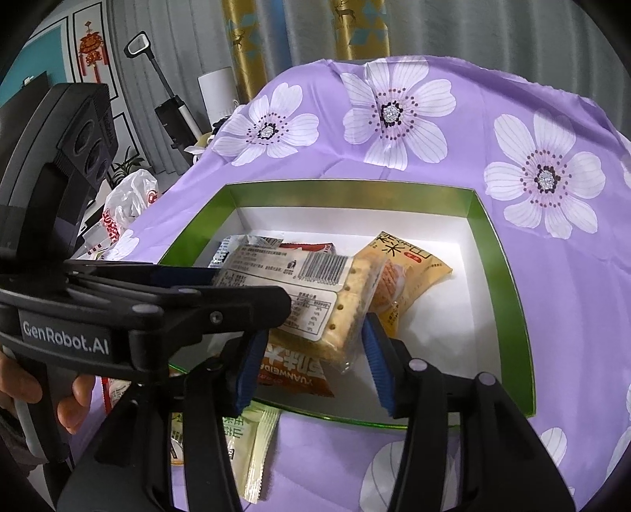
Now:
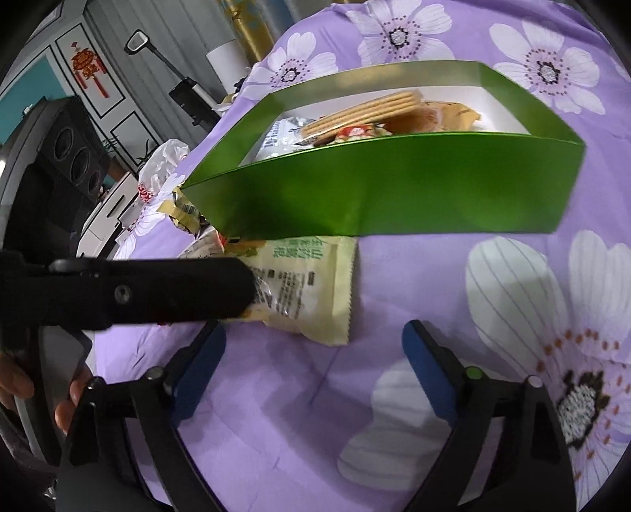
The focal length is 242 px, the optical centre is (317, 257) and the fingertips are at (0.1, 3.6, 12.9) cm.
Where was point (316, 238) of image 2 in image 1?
[240, 416]
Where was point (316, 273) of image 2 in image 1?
[236, 450]
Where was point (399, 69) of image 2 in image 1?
[375, 191]
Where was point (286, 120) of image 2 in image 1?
[238, 232]
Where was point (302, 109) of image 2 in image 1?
[260, 211]
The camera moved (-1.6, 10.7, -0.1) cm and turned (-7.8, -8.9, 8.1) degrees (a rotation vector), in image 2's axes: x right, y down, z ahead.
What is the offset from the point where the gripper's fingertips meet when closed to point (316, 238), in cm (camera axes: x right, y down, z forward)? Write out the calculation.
Same point in image 1: (240, 416)
Lens distortion: too large to triangulate
Depth ≈ 15.5 cm
Right of the camera = (x - centre x) × depth / focal length = (316 - 317) × 15.5 / 242 = -0.1 cm
Down from the camera = (y - centre y) × depth / focal length = (238 - 257) × 15.5 / 242 = -1.2 cm
From the fingertips = (right, down, depth) - fingertips = (-0.1, -1.2, 15.5) - (0.1, 3.6, 12.9) = (-0.2, -4.8, 2.6) cm
Between the fingers? no
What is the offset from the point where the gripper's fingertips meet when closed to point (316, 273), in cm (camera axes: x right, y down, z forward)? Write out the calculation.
Same point in image 1: (236, 450)
Lens distortion: too large to triangulate
Depth ≈ 13.9 cm
Right of the camera = (x - centre x) × depth / focal length = (316 - 317) × 13.9 / 242 = -0.1 cm
Down from the camera = (y - centre y) × depth / focal length = (273 - 257) × 13.9 / 242 = 0.9 cm
From the fingertips = (right, down, depth) - fingertips = (-0.1, 0.9, 13.9) - (0.1, 3.6, 12.9) = (-0.2, -2.7, 1.0) cm
Between the fingers? no
